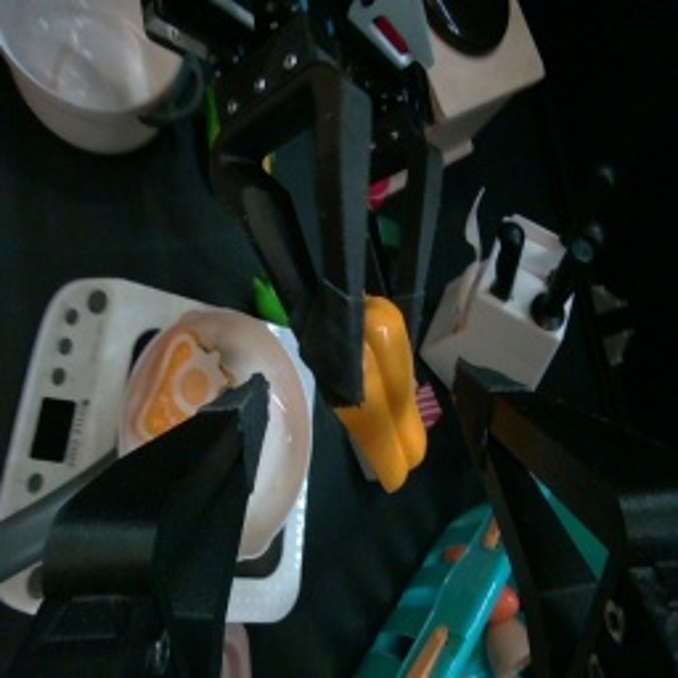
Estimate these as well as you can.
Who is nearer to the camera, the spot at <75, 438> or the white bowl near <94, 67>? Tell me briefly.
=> I'd say the spot at <75, 438>.
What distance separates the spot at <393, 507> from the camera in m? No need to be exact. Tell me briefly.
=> 0.35 metres, roughly.
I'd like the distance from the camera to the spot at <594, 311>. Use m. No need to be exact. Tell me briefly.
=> Approximately 0.53 metres.
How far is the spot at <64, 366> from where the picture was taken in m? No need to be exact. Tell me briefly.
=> The depth is 0.25 metres.
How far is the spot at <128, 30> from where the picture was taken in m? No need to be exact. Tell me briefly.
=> Estimated at 0.30 metres.
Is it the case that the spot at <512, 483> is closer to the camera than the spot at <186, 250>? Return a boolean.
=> True
